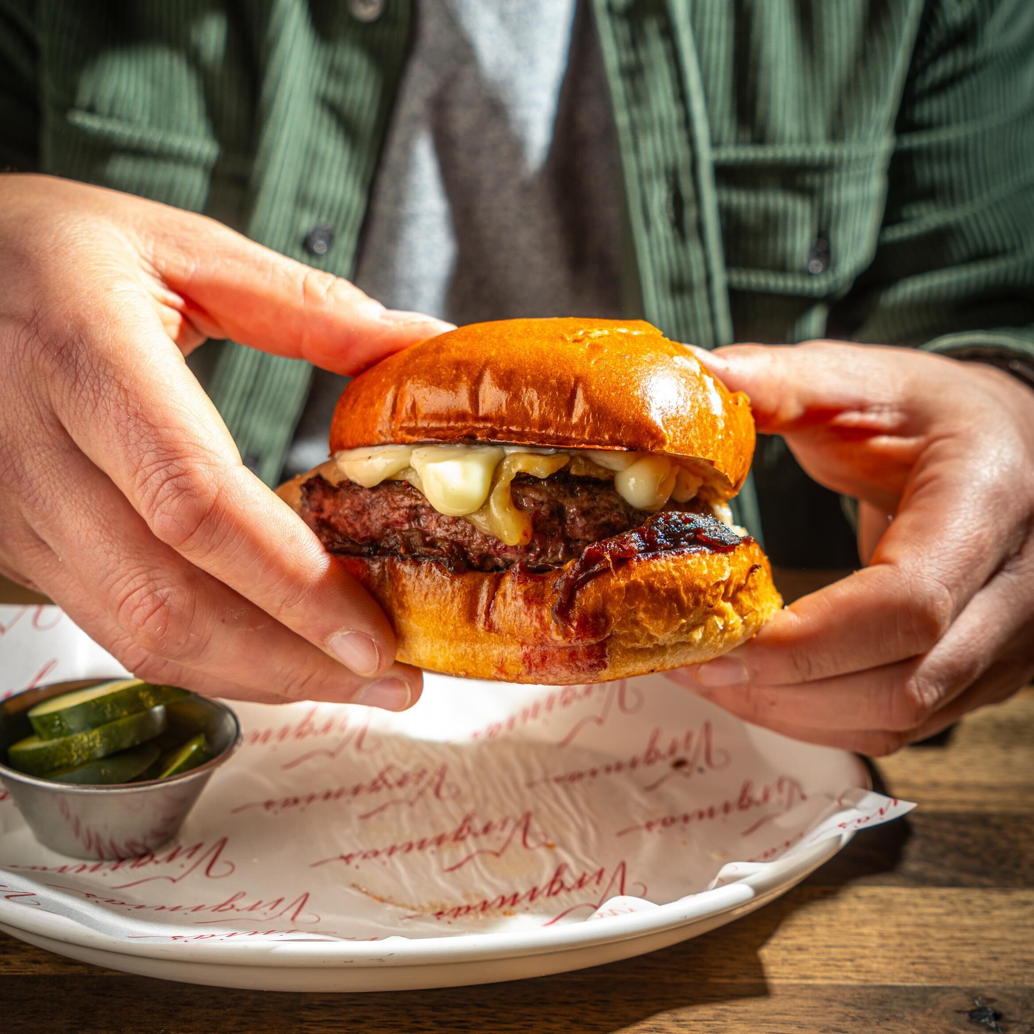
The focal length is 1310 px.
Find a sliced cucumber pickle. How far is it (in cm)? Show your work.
Location: (97, 705)
Edges: (31, 722), (186, 691)
Size in pixels = √((186 - 31)² + (722 - 691)²) = 158 px
Physical size ≈ 4.1 cm
Distance = focal length × physical size / size in pixels = 1310 × 4.1 / 158 = 34.0 cm
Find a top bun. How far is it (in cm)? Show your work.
Location: (553, 396)
Edges: (351, 384), (748, 406)
Size in pixels = √((748 - 351)² + (406 - 384)²) = 398 px
Physical size ≈ 9.3 cm
Distance = focal length × physical size / size in pixels = 1310 × 9.3 / 398 = 30.6 cm
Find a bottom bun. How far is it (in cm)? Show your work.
Location: (592, 626)
Edges: (391, 620), (782, 604)
Size in pixels = √((782 - 391)² + (620 - 604)²) = 391 px
Physical size ≈ 9.3 cm
Distance = focal length × physical size / size in pixels = 1310 × 9.3 / 391 = 31.2 cm
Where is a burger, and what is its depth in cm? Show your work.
Location: (544, 500)
Edges: (288, 484), (755, 542)
Size in pixels = √((755 - 288)² + (542 - 484)²) = 471 px
Physical size ≈ 11.3 cm
Distance = focal length × physical size / size in pixels = 1310 × 11.3 / 471 = 31.4 cm
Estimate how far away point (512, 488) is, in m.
0.317
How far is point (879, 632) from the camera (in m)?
0.349
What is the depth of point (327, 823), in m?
0.358
